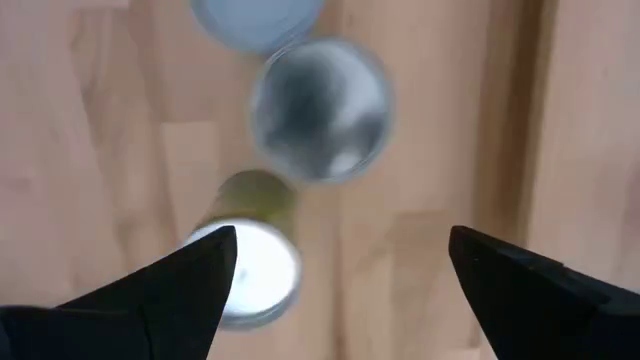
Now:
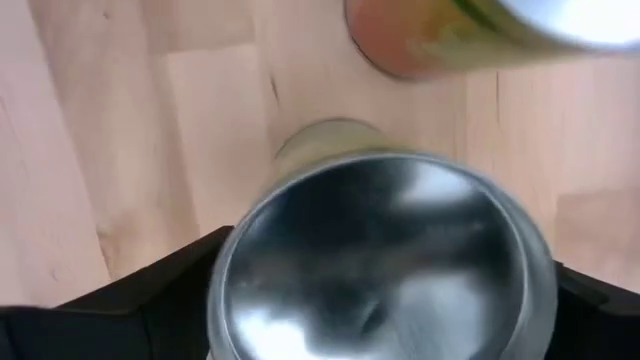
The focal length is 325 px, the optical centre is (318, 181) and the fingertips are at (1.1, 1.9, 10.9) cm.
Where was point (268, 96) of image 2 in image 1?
[221, 153]
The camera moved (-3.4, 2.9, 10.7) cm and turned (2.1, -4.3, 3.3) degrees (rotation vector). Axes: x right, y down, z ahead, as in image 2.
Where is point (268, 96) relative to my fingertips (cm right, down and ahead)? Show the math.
Same point in image 1: (221, 153)
Lens distortion: small
Without the rotation = (221, 153) rotated by (-2.1, 4.3, -3.3) degrees = (246, 170)
Shift in y = 170 - 96 = 74 px
Pixels from centre = 170 - 181 = -11 px
Depth = (focal length * move down - pixels from centre * move ahead) / shift = (325 * 2.9 - (-11) * 10.7) / 74 = (942.5 - (-117.7)) / 74 = 1060.2 / 74 = 14.3 cm
Right of the camera = (x - centre x) * depth / focal length = (268 - 318) * 14.3 / 325 = -2.2 cm
Down from the camera = (y - centre y) * depth / focal length = (96 - 181) * 14.3 / 325 = -3.7 cm
From the fingertips = (right, down, depth) - fingertips = (-2.2, -3.7, 14.3) - (1.1, 1.9, 10.9) = (-3.3, -5.6, 3.4) cm
Would closing now pinch that exact spot? no
